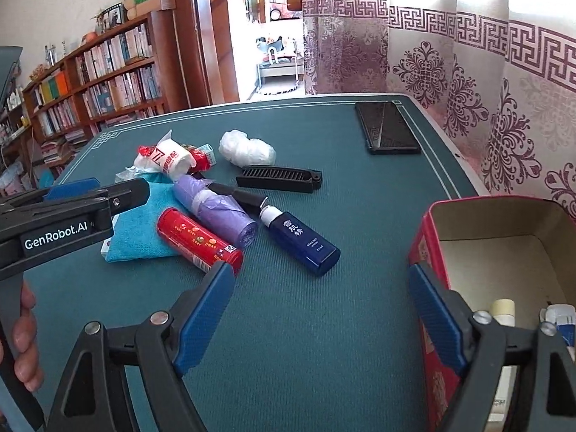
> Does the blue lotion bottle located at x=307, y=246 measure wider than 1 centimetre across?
Yes.
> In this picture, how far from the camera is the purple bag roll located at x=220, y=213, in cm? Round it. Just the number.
24
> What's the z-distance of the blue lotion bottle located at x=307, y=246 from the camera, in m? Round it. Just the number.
0.22
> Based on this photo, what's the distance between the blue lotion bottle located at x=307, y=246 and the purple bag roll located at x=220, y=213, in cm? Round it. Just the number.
9
